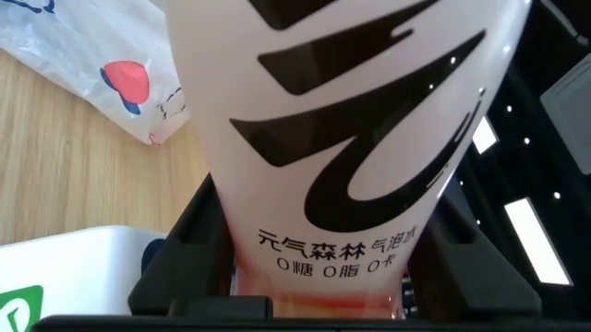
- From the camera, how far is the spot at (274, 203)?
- Depth: 2.6 inches.
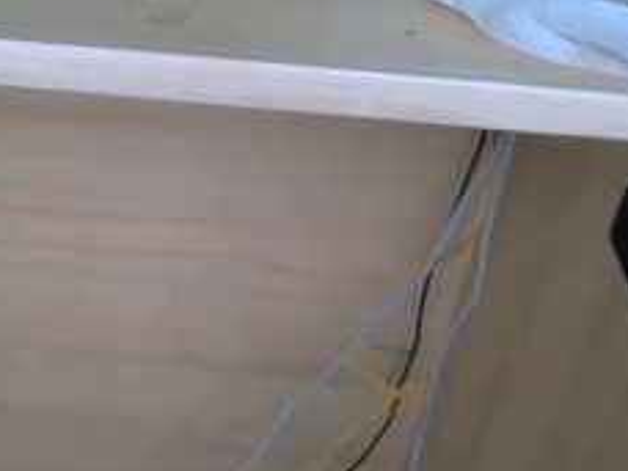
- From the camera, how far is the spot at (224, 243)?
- Depth: 35.5 inches.
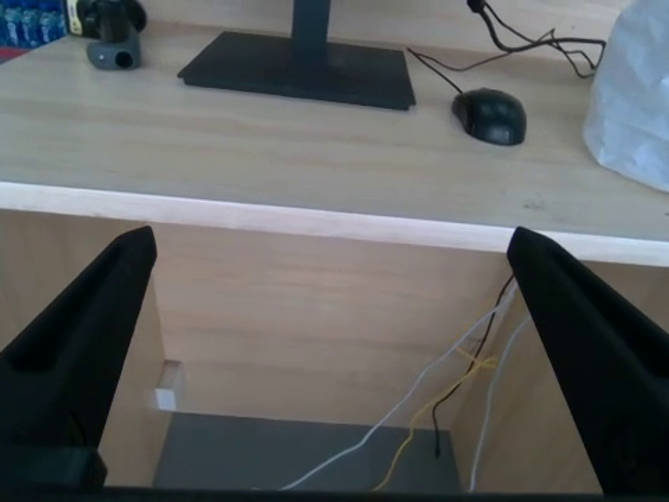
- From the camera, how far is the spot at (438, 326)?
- Depth: 37.3 inches.
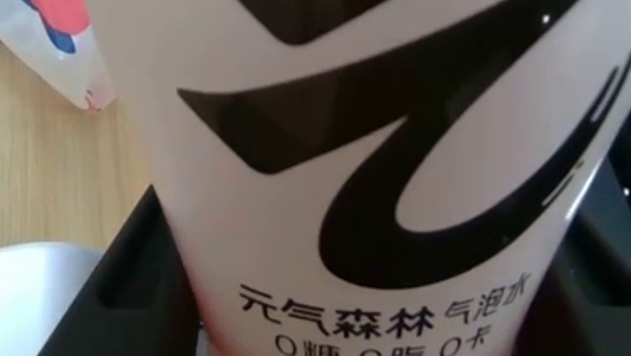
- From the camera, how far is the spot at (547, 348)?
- Depth: 3.4 inches.
